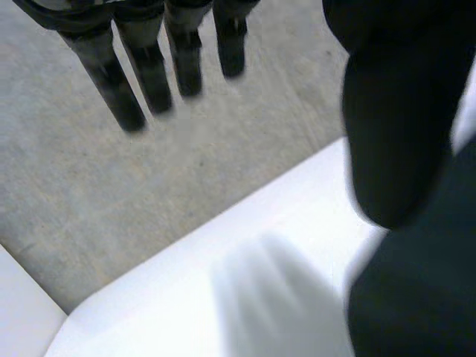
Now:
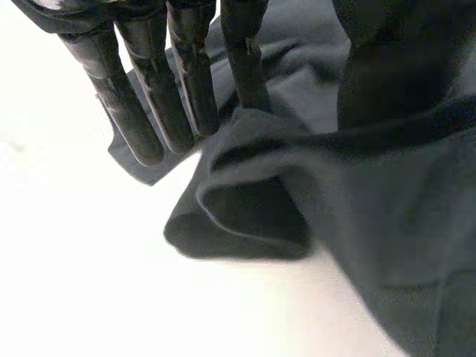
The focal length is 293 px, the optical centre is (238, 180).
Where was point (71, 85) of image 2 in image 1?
[139, 233]
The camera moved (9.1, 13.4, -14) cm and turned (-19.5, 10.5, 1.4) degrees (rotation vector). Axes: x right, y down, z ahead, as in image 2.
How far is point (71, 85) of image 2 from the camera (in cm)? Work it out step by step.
Same point in image 1: (139, 233)
Lens distortion: small
With the camera's turn undone = (139, 233) rotated by (19.5, -10.5, -1.4) degrees = (75, 136)
Shift in y = 136 - 85 = 51 px
Pixels from centre = 136 - 180 = -44 px
Depth = (focal length × move down - pixels from centre × move ahead) / shift = (293 × 13.4 - (-44) × (-14)) / 51 = (3926.2 - 616) / 51 = 3310.2 / 51 = 64.9 cm
